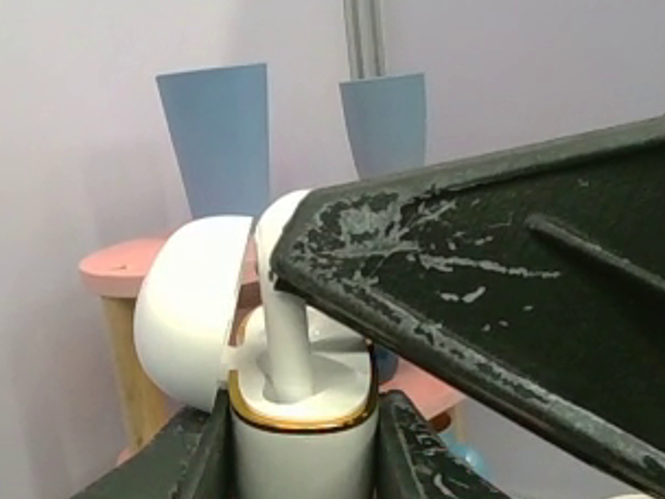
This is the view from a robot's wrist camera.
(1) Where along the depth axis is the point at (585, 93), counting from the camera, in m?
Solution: ~0.864 m
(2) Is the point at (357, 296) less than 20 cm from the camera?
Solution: yes
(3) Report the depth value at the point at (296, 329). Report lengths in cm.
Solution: ~12.0 cm
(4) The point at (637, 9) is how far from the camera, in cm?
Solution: ~81.8 cm
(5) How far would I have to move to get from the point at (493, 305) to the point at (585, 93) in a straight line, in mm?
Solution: ~797 mm
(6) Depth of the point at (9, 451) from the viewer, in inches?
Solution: ~27.2 in
